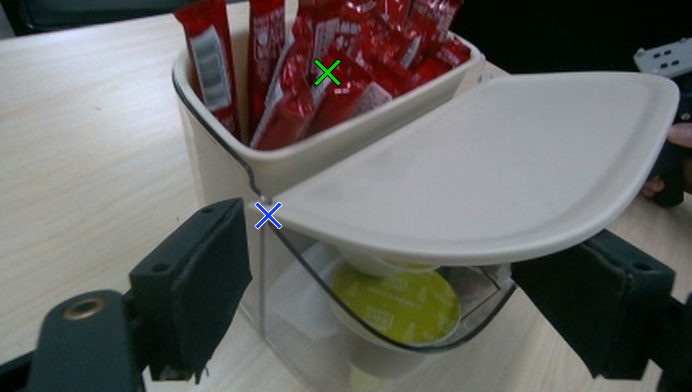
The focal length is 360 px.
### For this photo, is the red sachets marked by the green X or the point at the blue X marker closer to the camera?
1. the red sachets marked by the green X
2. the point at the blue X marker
2

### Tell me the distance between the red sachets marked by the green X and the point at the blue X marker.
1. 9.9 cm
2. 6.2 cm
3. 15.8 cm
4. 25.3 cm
2

